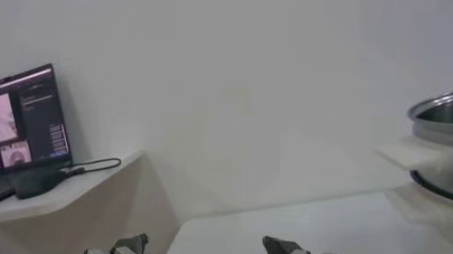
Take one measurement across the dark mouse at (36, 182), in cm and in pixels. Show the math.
Real size ≈ 9.6 cm
Edges: (15, 189), (66, 174)
Size in the image = √((66 − 15)² + (189 − 174)²) = 53 px
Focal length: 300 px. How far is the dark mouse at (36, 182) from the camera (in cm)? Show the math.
Depth = focal length × real size ÷ size in the image = 300 × 9.6 ÷ 53 = 54.3 cm
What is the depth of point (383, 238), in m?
0.49
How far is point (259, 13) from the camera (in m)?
0.63
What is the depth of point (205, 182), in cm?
73.8
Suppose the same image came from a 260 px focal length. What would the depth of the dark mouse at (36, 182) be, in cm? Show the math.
Depth = focal length × real size ÷ size in the image = 260 × 9.6 ÷ 53 = 47.1 cm
